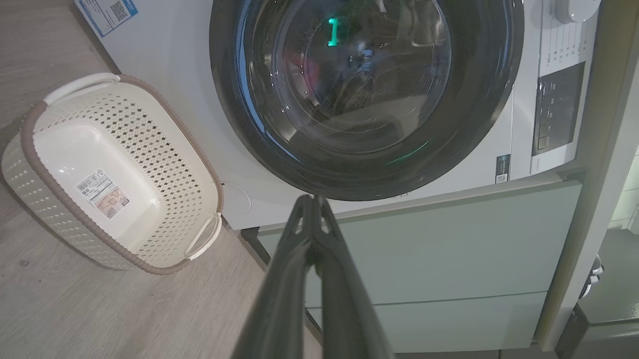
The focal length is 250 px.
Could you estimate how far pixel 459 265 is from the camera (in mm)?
641

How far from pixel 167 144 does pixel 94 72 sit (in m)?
0.205

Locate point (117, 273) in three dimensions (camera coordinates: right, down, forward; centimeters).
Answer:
(-36.1, 18.3, 43.2)

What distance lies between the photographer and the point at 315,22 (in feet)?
1.344

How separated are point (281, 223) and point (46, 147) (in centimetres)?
50.4

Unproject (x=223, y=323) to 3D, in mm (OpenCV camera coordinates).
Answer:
(-247, 401, 642)

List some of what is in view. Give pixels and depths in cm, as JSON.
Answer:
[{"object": "basket", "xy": [164, 150], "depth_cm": 49.3}, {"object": "door", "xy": [479, 125], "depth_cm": 40.3}]

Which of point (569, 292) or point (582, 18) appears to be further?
point (569, 292)

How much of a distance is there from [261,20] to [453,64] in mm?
315

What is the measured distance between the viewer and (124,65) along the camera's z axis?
1.594 feet

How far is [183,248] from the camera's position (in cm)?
44.4

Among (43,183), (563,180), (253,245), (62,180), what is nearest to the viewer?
(43,183)

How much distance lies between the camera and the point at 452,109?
1.361 ft

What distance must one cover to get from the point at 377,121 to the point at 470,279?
21.29 inches

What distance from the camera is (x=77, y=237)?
1.082 ft

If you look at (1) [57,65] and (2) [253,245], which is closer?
(1) [57,65]

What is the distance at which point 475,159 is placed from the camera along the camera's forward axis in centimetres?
46.8

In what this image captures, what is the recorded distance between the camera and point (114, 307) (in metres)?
0.418
